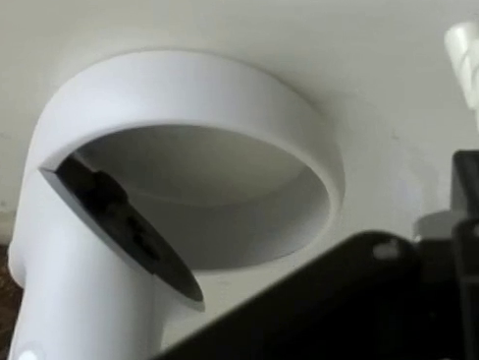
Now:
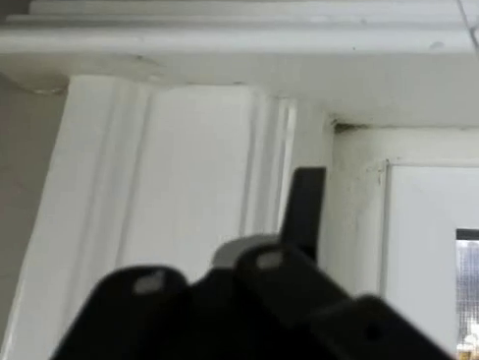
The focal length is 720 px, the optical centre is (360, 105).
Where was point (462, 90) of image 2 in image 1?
out of view
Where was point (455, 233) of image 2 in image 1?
out of view
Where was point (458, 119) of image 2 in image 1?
out of view
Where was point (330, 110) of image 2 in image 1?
out of view
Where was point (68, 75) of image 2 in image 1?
out of view
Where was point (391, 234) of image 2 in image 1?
out of view
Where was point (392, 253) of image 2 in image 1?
out of view
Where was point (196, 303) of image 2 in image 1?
on the gripper
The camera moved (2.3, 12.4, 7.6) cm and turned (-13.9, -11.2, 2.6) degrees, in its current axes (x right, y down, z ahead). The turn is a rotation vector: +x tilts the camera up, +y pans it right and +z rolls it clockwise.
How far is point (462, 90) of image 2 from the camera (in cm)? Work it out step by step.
Same point in image 1: out of view, so can't triangulate
Depth by eye ≈ 30.7 cm
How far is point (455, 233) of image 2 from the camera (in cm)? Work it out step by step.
Same point in image 1: out of view, so can't triangulate
Depth by eye ≈ 33.0 cm
